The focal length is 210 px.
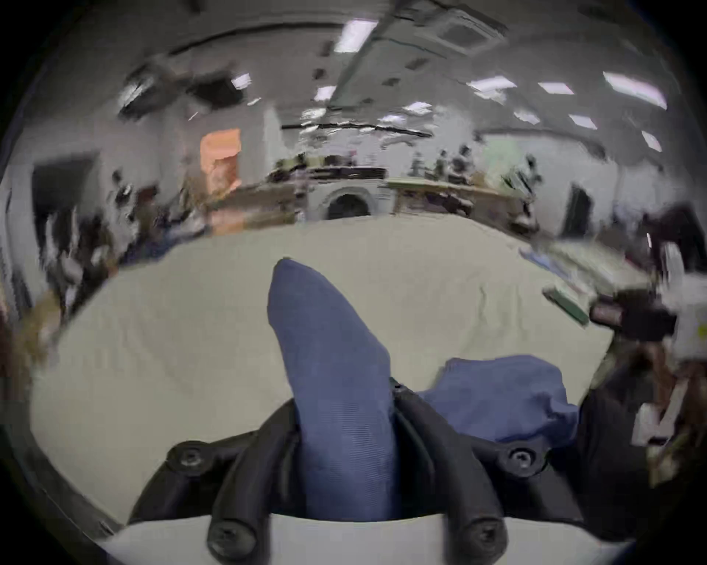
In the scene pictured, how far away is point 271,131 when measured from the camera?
505.2 cm

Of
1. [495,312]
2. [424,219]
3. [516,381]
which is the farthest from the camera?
[424,219]

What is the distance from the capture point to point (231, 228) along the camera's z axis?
5.070 ft

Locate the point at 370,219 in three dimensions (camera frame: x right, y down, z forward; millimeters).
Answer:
(87, -329, 1038)

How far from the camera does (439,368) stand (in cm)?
27.5

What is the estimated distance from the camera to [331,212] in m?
1.458

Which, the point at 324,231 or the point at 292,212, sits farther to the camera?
the point at 292,212

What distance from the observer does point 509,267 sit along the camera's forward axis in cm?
56.7

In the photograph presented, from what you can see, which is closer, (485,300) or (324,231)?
(485,300)

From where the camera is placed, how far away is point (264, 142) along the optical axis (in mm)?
4625

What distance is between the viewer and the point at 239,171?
4794 millimetres

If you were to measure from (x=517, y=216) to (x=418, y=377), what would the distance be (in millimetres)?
4385

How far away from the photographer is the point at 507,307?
39.0cm

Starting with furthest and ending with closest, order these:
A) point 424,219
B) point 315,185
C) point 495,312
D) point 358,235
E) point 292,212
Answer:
point 292,212, point 315,185, point 424,219, point 358,235, point 495,312

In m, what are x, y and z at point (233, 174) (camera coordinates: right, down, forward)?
(-3.440, -3.120, 4.824)

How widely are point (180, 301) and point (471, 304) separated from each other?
683 millimetres

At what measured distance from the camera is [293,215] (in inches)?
64.90

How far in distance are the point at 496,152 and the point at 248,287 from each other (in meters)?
5.790

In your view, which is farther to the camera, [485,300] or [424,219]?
[424,219]

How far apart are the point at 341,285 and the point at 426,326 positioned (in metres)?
0.212

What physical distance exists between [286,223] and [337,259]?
3.925ft

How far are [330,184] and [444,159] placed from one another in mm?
4743

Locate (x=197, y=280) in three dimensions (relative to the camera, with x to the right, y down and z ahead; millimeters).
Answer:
(-446, -8, 494)
